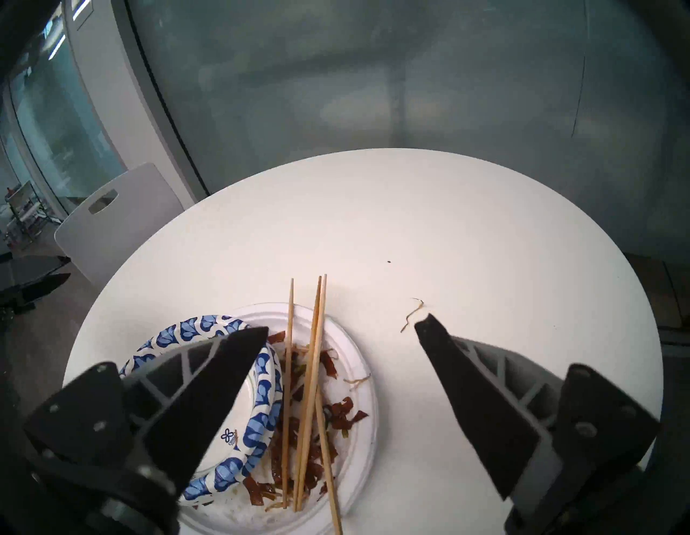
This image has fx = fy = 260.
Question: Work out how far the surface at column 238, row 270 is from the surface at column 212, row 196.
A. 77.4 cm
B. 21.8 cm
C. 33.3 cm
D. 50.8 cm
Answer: C. 33.3 cm

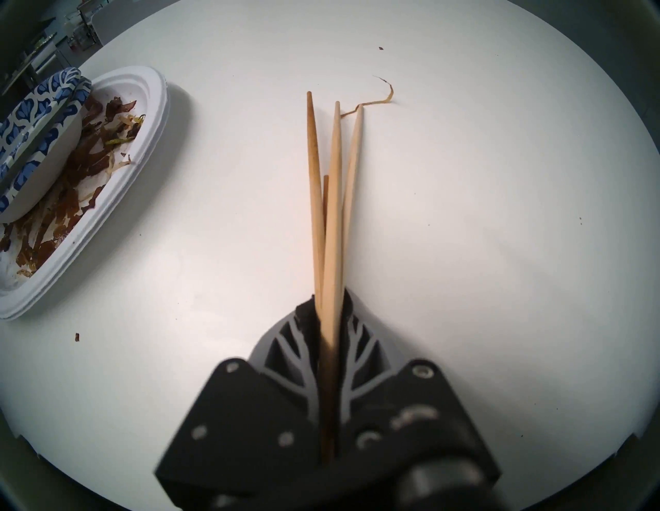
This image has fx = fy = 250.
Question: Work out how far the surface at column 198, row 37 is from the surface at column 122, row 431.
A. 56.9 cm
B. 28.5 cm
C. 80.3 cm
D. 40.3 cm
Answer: D. 40.3 cm

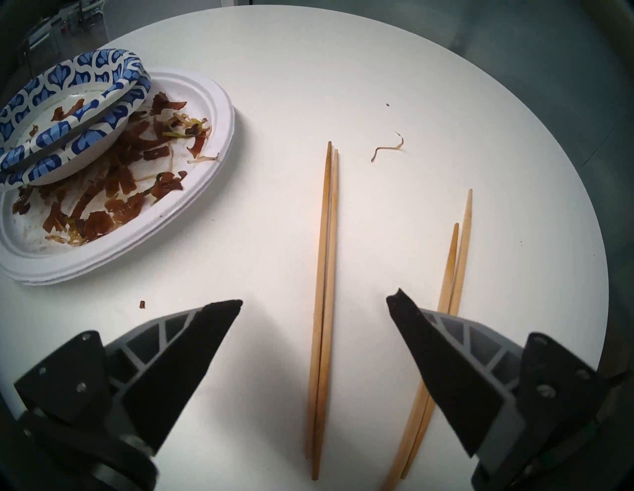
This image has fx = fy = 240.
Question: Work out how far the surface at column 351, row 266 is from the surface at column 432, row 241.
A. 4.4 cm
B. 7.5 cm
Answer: B. 7.5 cm

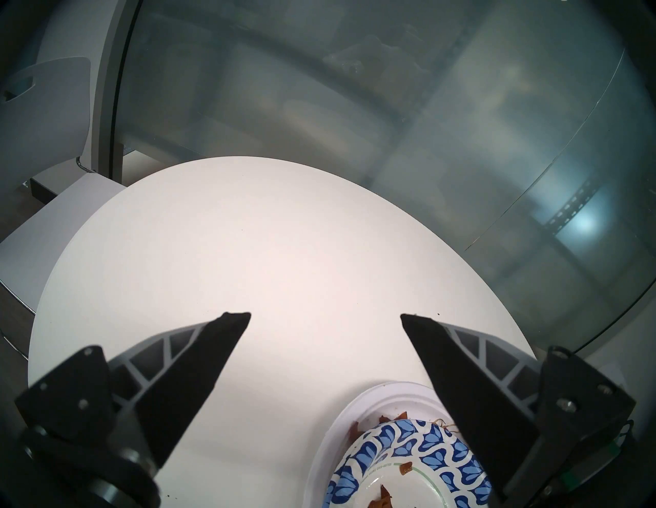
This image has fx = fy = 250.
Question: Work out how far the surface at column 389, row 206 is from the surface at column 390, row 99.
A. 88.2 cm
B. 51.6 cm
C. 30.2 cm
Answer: C. 30.2 cm

